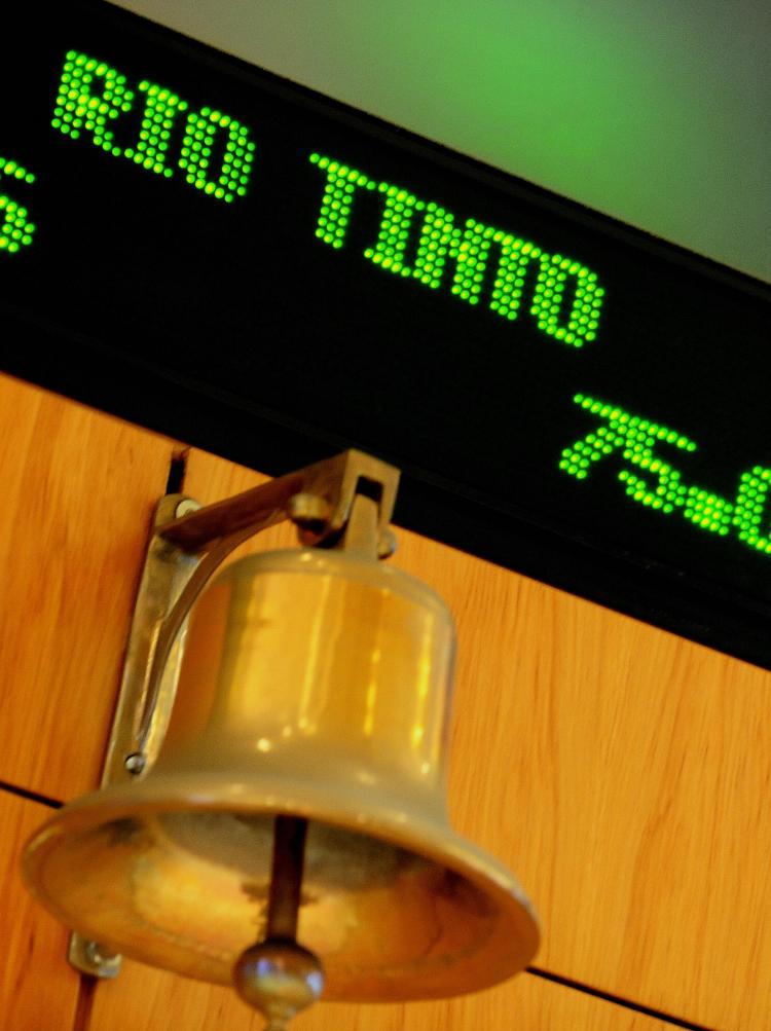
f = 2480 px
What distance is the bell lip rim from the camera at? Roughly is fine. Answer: around 103 cm
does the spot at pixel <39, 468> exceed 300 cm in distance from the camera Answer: no
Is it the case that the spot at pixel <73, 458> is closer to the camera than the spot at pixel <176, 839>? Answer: no
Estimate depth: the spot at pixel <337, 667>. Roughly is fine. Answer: around 111 cm
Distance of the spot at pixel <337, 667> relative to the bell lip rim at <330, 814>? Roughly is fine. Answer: around 10 cm
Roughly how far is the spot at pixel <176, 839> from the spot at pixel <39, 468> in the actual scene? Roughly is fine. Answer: around 39 cm
